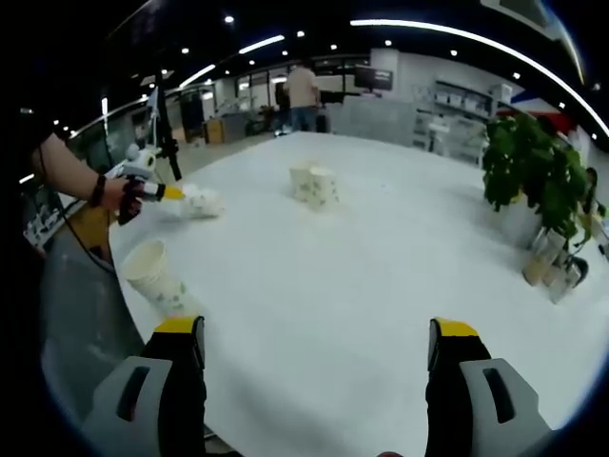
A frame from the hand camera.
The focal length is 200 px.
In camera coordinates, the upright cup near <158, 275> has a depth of 7 in.
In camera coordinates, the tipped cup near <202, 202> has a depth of 15 in.
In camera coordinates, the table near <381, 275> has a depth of 11 in.
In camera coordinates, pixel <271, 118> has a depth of 207 in.
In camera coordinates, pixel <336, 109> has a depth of 86 in.
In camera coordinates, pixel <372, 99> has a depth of 37 in.
